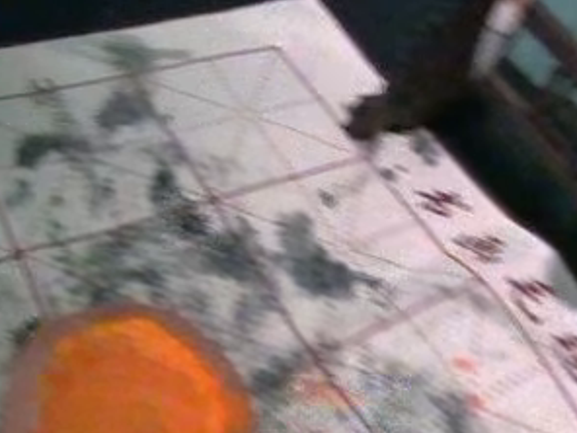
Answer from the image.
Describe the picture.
A blurry close view shows a pale sheet with reddish grid lines and dark smudges, a rounded orange object at the lower left, and a dark shape reaching in from the upper right.
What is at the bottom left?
A blurry, rounded orange object
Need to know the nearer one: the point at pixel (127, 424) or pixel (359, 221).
The point at pixel (127, 424).
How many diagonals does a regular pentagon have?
Five
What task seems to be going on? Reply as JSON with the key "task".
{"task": "possibly brush writing or painting on gridded paper"}
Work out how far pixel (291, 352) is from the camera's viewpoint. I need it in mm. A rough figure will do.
338 mm.
